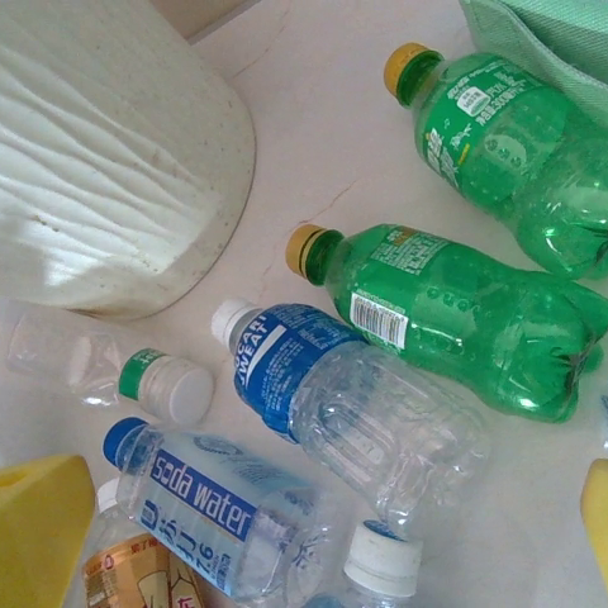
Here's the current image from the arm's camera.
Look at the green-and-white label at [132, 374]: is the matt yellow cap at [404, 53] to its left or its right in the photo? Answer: Right.
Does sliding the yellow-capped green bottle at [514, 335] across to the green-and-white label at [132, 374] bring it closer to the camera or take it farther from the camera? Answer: Farther.
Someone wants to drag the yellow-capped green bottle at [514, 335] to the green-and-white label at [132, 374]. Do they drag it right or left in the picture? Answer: Left.
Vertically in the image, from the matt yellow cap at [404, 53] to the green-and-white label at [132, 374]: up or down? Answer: Down.
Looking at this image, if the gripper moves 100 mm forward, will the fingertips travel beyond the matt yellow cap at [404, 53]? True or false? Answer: False.
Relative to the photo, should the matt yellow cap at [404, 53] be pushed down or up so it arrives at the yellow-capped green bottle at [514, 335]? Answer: Down.
